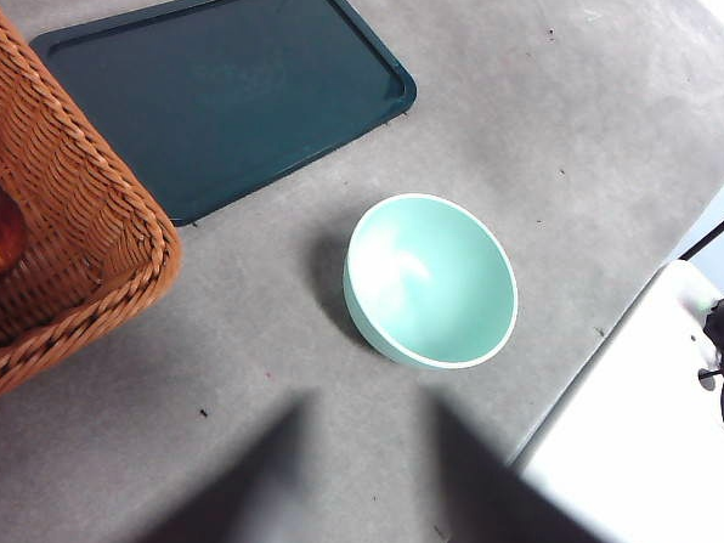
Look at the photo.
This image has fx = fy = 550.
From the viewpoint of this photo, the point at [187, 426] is 31 cm away.
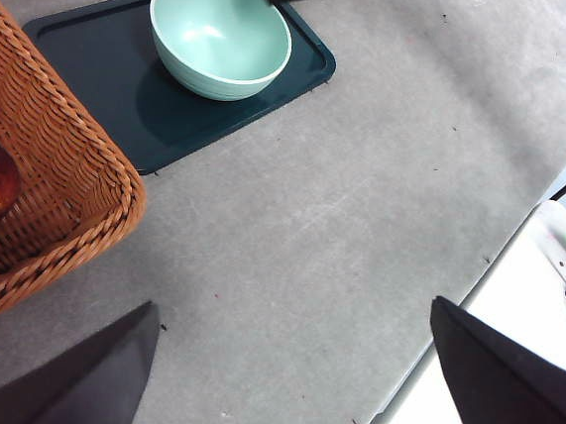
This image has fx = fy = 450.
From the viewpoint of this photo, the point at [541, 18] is 72 cm away.
